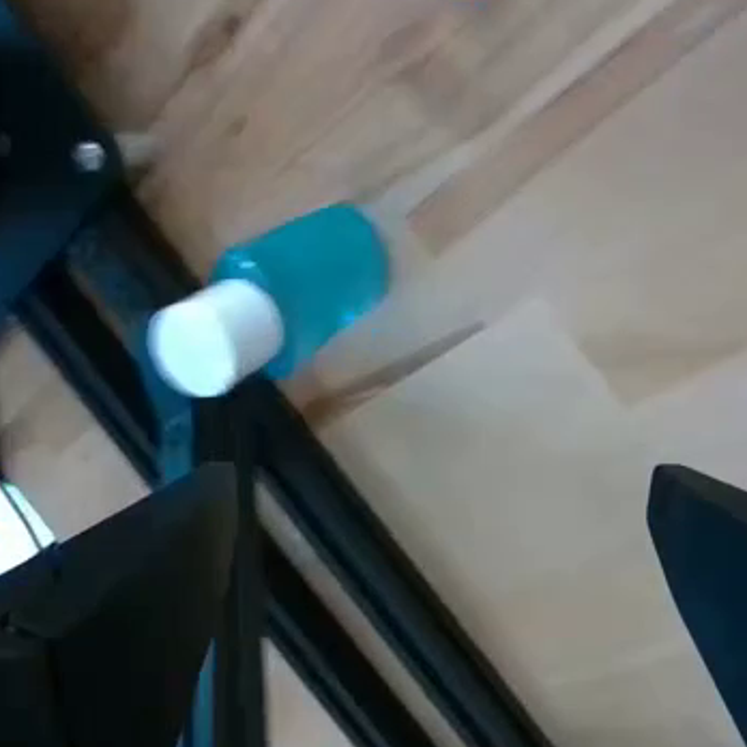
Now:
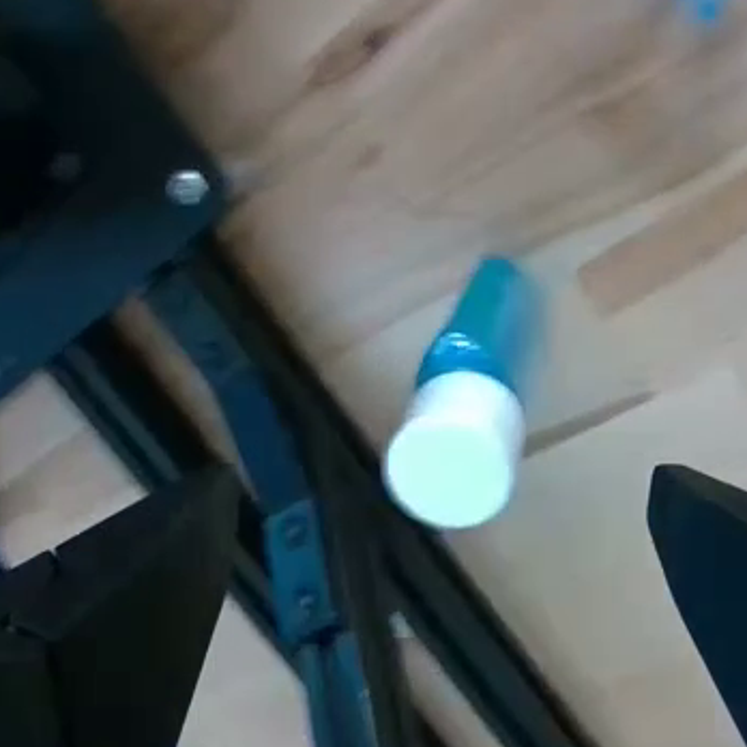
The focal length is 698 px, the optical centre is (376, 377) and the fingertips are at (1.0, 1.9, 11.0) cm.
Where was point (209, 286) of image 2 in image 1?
[118, 239]
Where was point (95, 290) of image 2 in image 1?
[34, 247]
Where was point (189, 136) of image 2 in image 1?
[93, 114]
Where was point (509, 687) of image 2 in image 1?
[395, 597]
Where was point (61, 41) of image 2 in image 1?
out of view
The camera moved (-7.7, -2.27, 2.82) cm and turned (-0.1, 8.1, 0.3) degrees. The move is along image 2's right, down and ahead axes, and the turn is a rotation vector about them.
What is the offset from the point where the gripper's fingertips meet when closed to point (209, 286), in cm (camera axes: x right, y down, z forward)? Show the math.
In image 1: (118, 239)
Lens distortion: small
Without the rotation = (118, 239) rotated by (0.1, -8.1, -0.3) degrees = (-2, 230)
Parallax in x = -2 − 209 = -211 px
Pixels from centre = -2 − 376 = -378 px
Depth = (focal length × move right − pixels from centre × move ahead) / parallax = (698 × (-7.7) − (-378) × 2.82) / (-211) = (-5374.6 − (-1065.96)) / (-211) = -4308.64 / (-211) = 20.4 cm
Right of the camera = (x − centre x) × depth / focal length = (209 − 376) × 20.4 / 698 = -4.9 cm
Down from the camera = (y − centre y) × depth / focal length = (286 − 377) × 20.4 / 698 = -2.7 cm
Offset = (right, down, depth) − fingertips = (-4.9, -2.7, 20.4) − (1.0, 1.9, 11.0) = (-5.9, -4.6, 9.4) cm
Would the fingertips close on that exact spot? no
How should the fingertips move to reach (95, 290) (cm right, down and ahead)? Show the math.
In image 1: (34, 247)
Lens distortion: small
Without the rotation = (34, 247) rotated by (0.1, -8.1, -0.3) degrees = (-99, 237)
Parallax in x = -99 − 95 = -194 px
Pixels from centre = -99 − 376 = -475 px
Depth = (focal length × move right − pixels from centre × move ahead) / parallax = (698 × (-7.7) − (-475) × 2.82) / (-194) = (-5374.6 − (-1339.5)) / (-194) = -4035.1 / (-194) = 20.8 cm
Right of the camera = (x − centre x) × depth / focal length = (95 − 376) × 20.8 / 698 = -8.4 cm
Down from the camera = (y − centre y) × depth / focal length = (290 − 377) × 20.8 / 698 = -2.6 cm
Offset = (right, down, depth) − fingertips = (-8.4, -2.6, 20.8) − (1.0, 1.9, 11.0) = (-9.4, -4.5, 9.8) cm
Would the fingertips close on that exact spot? no
